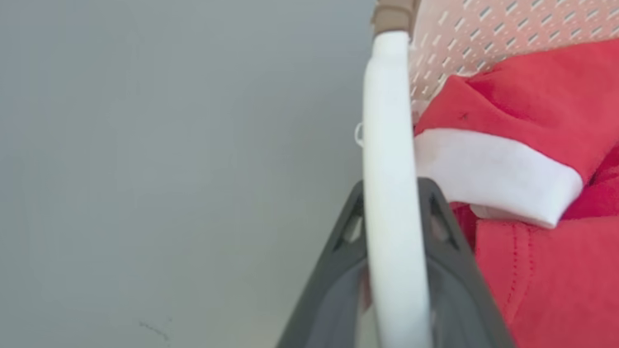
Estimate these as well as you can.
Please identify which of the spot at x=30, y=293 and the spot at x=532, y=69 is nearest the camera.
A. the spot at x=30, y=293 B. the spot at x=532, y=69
B.
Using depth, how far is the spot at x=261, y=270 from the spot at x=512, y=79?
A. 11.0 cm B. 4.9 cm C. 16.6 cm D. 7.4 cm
C.
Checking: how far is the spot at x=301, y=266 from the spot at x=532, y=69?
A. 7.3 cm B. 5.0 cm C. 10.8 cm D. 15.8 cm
D.
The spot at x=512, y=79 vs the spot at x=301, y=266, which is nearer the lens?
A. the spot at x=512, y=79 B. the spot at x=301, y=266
A.
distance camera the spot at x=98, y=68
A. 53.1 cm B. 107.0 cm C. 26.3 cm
C.
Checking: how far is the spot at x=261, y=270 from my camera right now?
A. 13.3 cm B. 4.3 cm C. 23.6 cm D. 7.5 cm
C.
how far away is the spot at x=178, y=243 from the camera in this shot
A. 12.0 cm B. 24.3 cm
B.
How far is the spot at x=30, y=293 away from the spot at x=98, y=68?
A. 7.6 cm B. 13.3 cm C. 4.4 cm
B.
